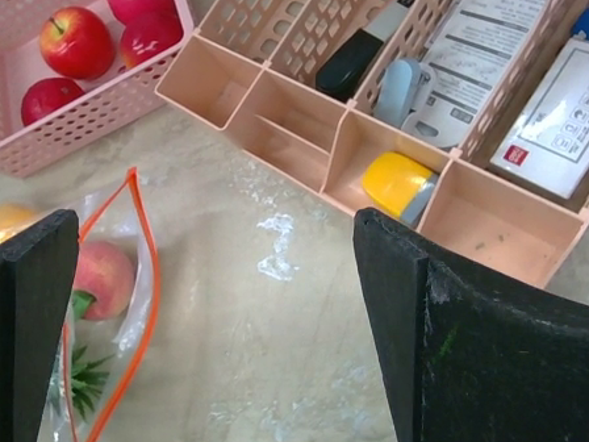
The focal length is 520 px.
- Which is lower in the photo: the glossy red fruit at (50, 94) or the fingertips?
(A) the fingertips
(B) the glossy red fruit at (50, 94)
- (A)
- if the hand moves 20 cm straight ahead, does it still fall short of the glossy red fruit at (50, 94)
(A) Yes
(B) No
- (A)
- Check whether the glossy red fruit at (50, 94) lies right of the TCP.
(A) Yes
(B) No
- (B)
